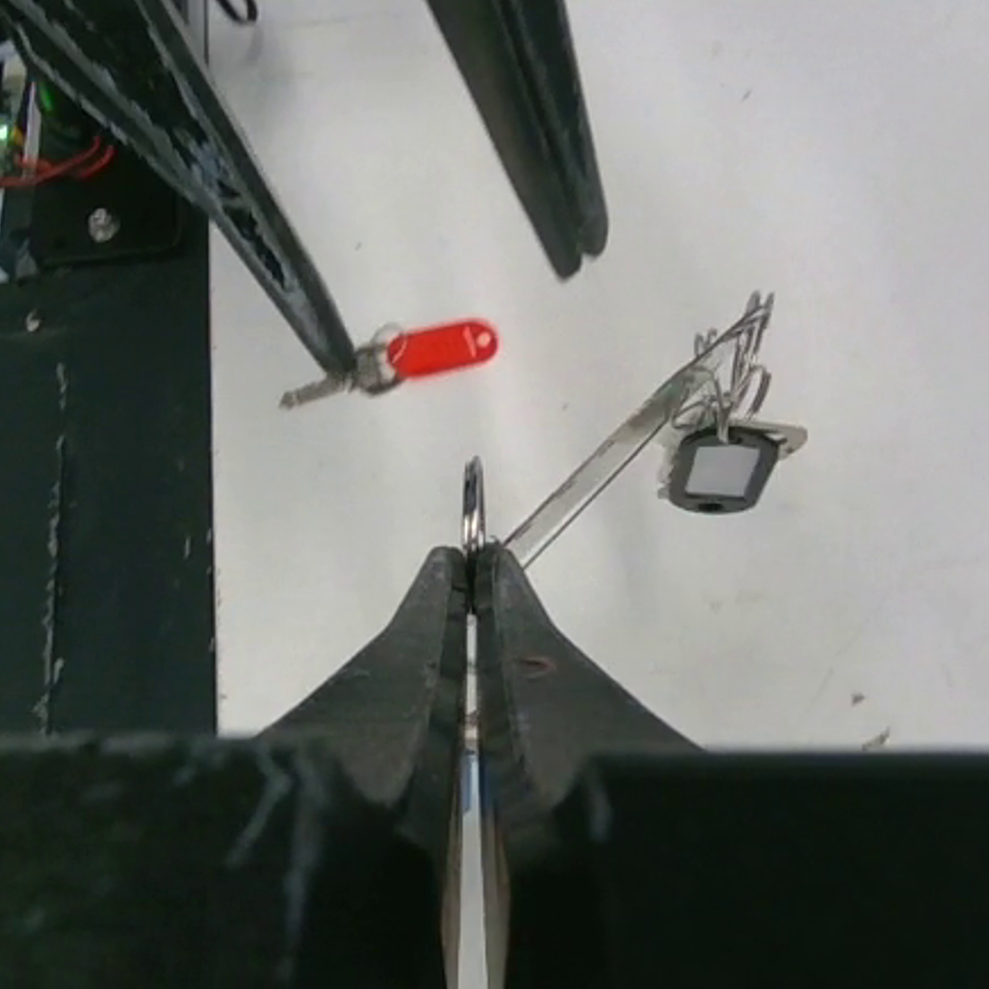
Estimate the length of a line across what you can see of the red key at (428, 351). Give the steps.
Real span ≈ 4.7 cm
Endpoints: (389, 359), (496, 338)
Apparent span = √((496 - 389)² + (359 - 338)²) = 109 px
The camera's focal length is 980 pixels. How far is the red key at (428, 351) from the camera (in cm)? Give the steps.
Depth = focal length · real span / apparent span = 980 · 4.7 / 109 = 42.3 cm
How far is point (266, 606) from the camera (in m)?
0.374
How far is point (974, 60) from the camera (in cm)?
50.5
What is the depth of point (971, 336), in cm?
42.8
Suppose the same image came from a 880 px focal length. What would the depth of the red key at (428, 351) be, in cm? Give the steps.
Depth = focal length · real span / apparent span = 880 · 4.7 / 109 = 37.9 cm
